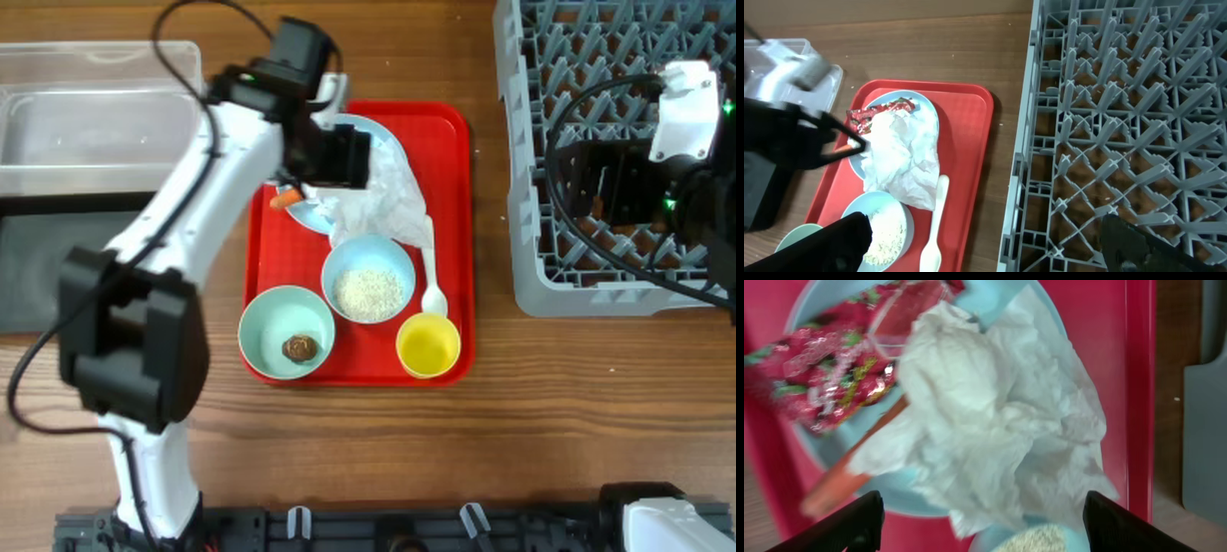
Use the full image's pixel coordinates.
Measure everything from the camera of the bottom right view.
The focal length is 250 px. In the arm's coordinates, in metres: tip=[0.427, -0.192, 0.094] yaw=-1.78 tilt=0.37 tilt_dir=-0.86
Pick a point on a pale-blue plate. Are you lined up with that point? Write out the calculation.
Pale-blue plate: at (899, 498)
Spot straight below the gripper: (963, 457)
Gap right in the picture ≈ -0.041 m
Gap up in the picture ≈ -0.034 m
Picture right, in the arm's axes = (cos(yaw), sin(yaw)) = (cos(-1.78), sin(-1.78)) = (-0.208, -0.978)
Picture up, in the arm's axes = (-sin(yaw), cos(yaw)) = (0.978, -0.208)
Move = gap right × picture right + gap up × picture up = -0.041 × (-0.208, -0.978) + (-0.034) × (0.978, -0.208) = (-0.025, 0.047) m
Target = tip + move = (0.427, -0.192) + (-0.025, 0.047) = (0.402, -0.145) m
Length of the move = √((-0.025)² + 0.047²) = 0.053 m
Lined up (within 0.02 m)? 0.053 ≥ 0.02, so no
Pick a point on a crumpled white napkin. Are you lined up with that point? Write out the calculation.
Crumpled white napkin: at (993, 408)
Spot straight below the gripper: (963, 457)
Gap right in the picture ≈ 0.017 m
Gap up in the picture ≈ 0.031 m
Picture right, in the arm's axes = (cos(yaw), sin(yaw)) = (cos(-1.78), sin(-1.78)) = (-0.208, -0.978)
Picture up, in the arm's axes = (-sin(yaw), cos(yaw)) = (0.978, -0.208)
Move = gap right × picture right + gap up × picture up = 0.017 × (-0.208, -0.978) + 0.031 × (0.978, -0.208) = (0.027, -0.023) m
Target = tip + move = (0.427, -0.192) + (0.027, -0.023) = (0.454, -0.215) m
Length of the move = √(0.027² + (-0.023)²) = 0.035 m
Lined up (within 0.02 m)? 0.035 ≥ 0.02, so no
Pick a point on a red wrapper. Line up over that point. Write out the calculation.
Red wrapper: at (834, 355)
Spot straight below the gripper: (963, 457)
Gap right in the picture ≈ -0.072 m
Gap up in the picture ≈ 0.060 m
Picture right, in the arm's axes = (cos(yaw), sin(yaw)) = (cos(-1.78), sin(-1.78)) = (-0.208, -0.978)
Picture up, in the arm's axes = (-sin(yaw), cos(yaw)) = (0.978, -0.208)
Move = gap right × picture right + gap up × picture up = -0.072 × (-0.208, -0.978) + 0.060 × (0.978, -0.208) = (0.074, 0.058) m
Target = tip + move = (0.427, -0.192) + (0.074, 0.058) = (0.501, -0.134) m
Length of the move = √(0.074² + 0.058²) = 0.094 m
Lined up before the move (within 0.02 m)? 0.094 ≥ 0.02, so no
